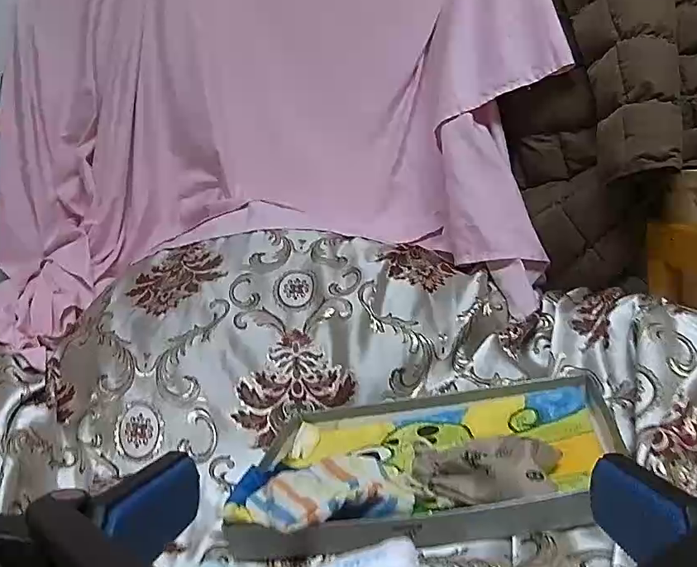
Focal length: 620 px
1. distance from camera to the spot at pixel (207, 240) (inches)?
About 39.5 inches from the camera.
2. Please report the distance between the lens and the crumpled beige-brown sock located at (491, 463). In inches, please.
I'd say 19.5 inches.
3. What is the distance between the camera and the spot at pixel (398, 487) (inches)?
Estimated at 20.7 inches.
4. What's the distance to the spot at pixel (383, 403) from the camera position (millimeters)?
About 731 millimeters.
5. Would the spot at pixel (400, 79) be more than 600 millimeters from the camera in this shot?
Yep
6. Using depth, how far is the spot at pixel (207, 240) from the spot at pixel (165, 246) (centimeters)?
Straight line: 9.5 centimeters.
